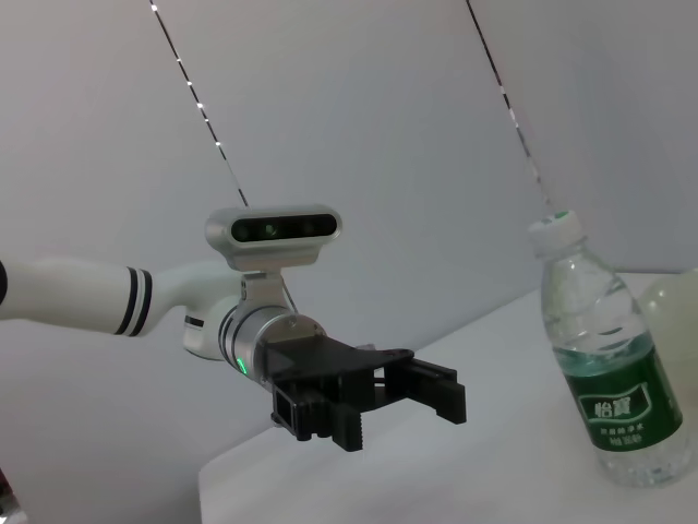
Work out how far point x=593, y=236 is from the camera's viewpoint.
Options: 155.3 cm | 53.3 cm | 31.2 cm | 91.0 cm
91.0 cm
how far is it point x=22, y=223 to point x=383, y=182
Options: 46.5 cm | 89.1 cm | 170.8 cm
46.5 cm
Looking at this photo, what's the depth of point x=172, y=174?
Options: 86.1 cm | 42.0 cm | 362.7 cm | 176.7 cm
86.1 cm
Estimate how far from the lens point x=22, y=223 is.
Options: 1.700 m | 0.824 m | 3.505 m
0.824 m
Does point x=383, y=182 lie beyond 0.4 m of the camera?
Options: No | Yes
Yes
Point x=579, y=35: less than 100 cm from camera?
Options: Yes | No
Yes
